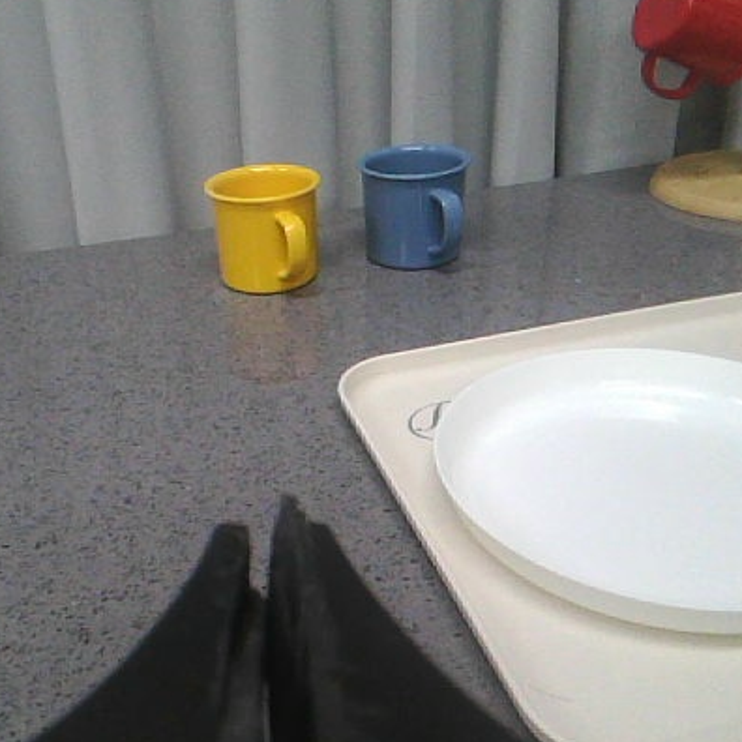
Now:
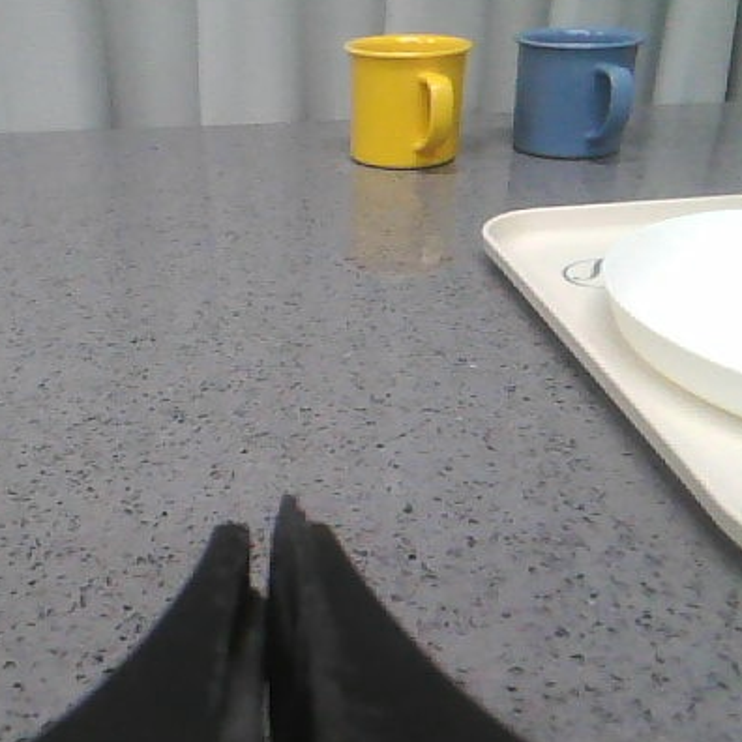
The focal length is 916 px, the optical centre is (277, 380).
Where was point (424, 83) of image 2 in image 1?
[280, 224]
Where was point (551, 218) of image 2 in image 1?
[397, 362]
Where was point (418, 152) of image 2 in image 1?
[282, 279]
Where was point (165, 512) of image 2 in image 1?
out of view
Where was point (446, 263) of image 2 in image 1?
[310, 417]
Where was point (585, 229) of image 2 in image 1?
[427, 368]
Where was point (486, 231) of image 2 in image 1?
[340, 387]
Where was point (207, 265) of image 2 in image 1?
[97, 438]
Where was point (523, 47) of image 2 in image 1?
[366, 175]
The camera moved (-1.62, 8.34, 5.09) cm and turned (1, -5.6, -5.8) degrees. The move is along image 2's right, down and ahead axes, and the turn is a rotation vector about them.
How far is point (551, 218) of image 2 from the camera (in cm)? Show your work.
Match in image 1: (397, 362)
Lens distortion: small
With the camera's turn undone = (397, 362) rotated by (-1, 5.6, 5.8) degrees = (490, 395)
Parallax in y = 395 - 218 = 177 px
Pixels from centre = 395 - 380 = 15 px
Depth = (focal length × move down - pixels from centre × move ahead) / parallax = (916 × 8.34 - 15 × 5.09) / 177 = (7639.44 - 76.35) / 177 = 7563.09 / 177 = 42.7 cm
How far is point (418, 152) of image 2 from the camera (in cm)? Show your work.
Match in image 1: (282, 279)
Lens distortion: small
With the camera's turn undone = (282, 279) rotated by (-1, 5.6, 5.8) degrees = (381, 300)
Parallax in y = 300 - 152 = 148 px
Pixels from centre = 300 - 380 = -80 px
Depth = (focal length × move down - pixels from centre × move ahead) / parallax = (916 × 8.34 - (-80) × 5.09) / 148 = (7639.44 - (-407.2)) / 148 = 8046.64 / 148 = 54.4 cm
